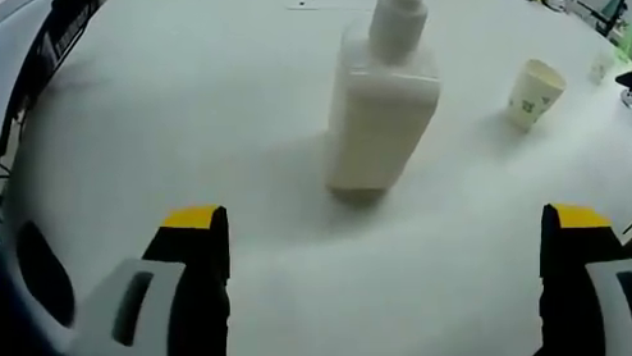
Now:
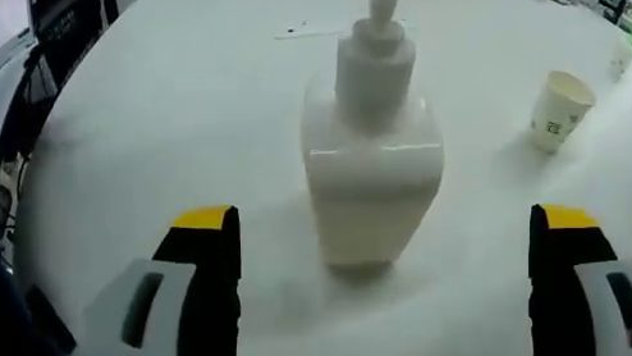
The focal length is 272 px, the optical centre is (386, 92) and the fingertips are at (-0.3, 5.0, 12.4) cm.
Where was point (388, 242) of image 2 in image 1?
[388, 163]
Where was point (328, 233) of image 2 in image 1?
[344, 146]
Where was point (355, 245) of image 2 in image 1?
[362, 162]
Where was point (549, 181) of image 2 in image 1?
[523, 153]
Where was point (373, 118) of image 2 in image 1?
[395, 53]
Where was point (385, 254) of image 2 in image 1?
[383, 179]
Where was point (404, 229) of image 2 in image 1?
[405, 149]
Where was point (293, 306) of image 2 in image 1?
[297, 225]
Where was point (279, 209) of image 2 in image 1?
[288, 146]
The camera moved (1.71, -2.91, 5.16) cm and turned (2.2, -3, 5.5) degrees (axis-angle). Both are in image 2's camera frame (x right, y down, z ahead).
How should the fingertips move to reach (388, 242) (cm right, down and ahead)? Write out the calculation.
In image 1: (388, 163)
Lens distortion: too large to triangulate
Depth ≈ 14.7 cm
Right of the camera ≈ 0.1 cm
Down from the camera ≈ 9.1 cm
Offset = (right, down, depth) − fingertips = (0.1, 9.1, 14.7) − (-0.3, 5.0, 12.4) = (0.4, 4.1, 2.3) cm
Would the fingertips close on that exact spot? no
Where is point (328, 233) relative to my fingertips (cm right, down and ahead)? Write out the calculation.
In image 1: (344, 146)
Lens distortion: too large to triangulate
Depth ≈ 13.0 cm
Right of the camera ≈ -3.2 cm
Down from the camera ≈ 7.6 cm
Offset = (right, down, depth) − fingertips = (-3.2, 7.6, 13.0) − (-0.3, 5.0, 12.4) = (-2.9, 2.6, 0.6) cm
Would the fingertips close on that exact spot? no
